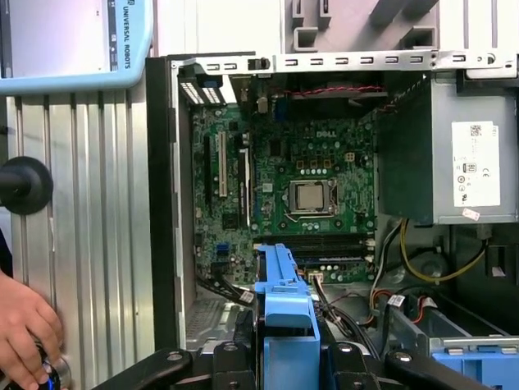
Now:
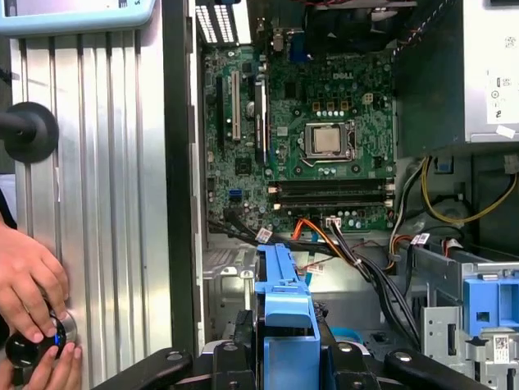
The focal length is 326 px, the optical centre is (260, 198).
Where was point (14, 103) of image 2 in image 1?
[10, 157]
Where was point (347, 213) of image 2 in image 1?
[329, 267]
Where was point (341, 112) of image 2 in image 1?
[324, 170]
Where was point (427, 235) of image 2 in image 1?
[402, 297]
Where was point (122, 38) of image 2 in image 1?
[114, 96]
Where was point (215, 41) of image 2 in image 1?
[201, 102]
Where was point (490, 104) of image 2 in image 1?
[457, 188]
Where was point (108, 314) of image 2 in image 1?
[101, 359]
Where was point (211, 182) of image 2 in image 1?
[199, 237]
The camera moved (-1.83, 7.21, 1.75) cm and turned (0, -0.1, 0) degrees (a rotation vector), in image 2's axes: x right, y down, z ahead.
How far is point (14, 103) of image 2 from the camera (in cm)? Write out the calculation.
Same point in image 1: (10, 157)
Lens distortion: small
Corrected for the turn = (10, 157) rotated by (0, 0.1, 0) degrees = (11, 157)
Disparity in y = 157 - 103 = 54 px
Pixels from centre = 157 - 198 = -41 px
Depth = (focal length * move down - pixels from centre * move ahead) / disparity = (326 * 7.21 - (-41) * 1.75) / 54 = (2350.46 - (-71.75)) / 54 = 2422.21 / 54 = 44.9 cm
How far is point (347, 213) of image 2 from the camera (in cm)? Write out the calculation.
Same point in image 1: (329, 267)
Lens distortion: small
Corrected for the turn = (329, 267) rotated by (0, 0.1, 0) degrees = (330, 267)
Disparity in y = 267 - 213 = 54 px
Pixels from centre = 267 - 198 = 69 px
Depth = (focal length * move down - pixels from centre * move ahead) / disparity = (326 * 7.21 - 69 * 1.75) / 54 = (2350.46 - 120.75) / 54 = 2229.71 / 54 = 41.3 cm
